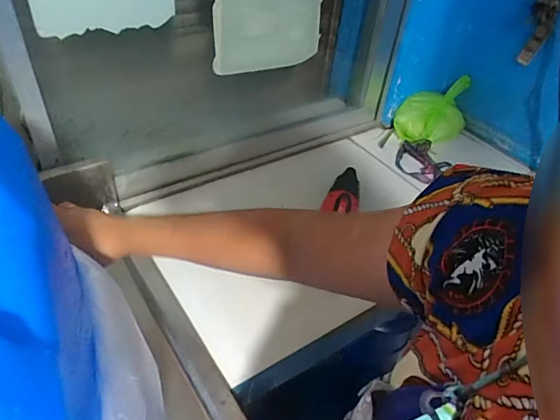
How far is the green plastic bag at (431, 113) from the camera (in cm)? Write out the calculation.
Opposite edges: (394, 112), (470, 84)
Physical size ~ 20.4 cm
Size in the image = sqrt((470 - 394)**2 + (112 - 84)**2) = 81 px
Focal length ~ 430 px
Distance = focal length * physical size / size in the image = 430 * 20.4 / 81 = 108.3 cm
